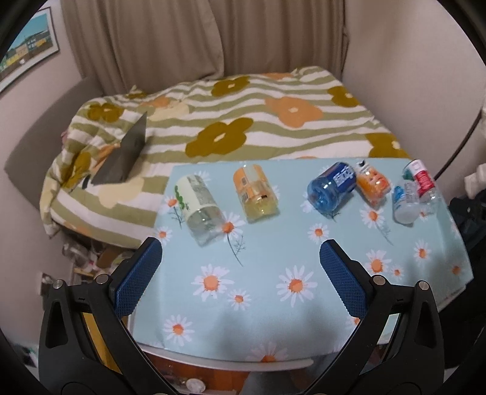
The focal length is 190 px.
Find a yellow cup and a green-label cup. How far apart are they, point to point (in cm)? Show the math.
Yellow cup: pixel (257, 193), depth: about 29.4 cm
Green-label cup: pixel (198, 207), depth: about 28.5 cm
Difference across the image: about 9.4 cm
Depth difference = 29.4 - 28.5 = 0.9 cm
Straight-line distance = sqrt(difference across the image^2 + depth difference^2) = sqrt(9.4^2 + 0.9^2) = 9.4 cm
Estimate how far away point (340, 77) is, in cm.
120.0
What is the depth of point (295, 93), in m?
0.974
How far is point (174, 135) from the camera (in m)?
0.834
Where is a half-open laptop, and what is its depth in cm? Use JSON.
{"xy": [128, 155], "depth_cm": 66.0}
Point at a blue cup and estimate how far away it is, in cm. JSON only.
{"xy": [331, 188], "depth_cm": 28.4}
